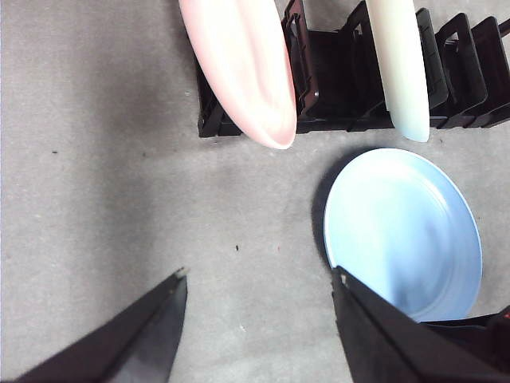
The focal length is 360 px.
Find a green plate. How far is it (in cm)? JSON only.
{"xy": [398, 64], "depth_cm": 29.1}
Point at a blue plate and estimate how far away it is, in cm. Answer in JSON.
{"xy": [403, 228], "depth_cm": 41.7}
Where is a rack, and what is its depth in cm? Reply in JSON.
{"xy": [335, 73], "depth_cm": 41.6}
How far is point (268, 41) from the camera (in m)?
0.360
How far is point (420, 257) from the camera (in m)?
0.417
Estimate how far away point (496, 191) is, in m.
0.479
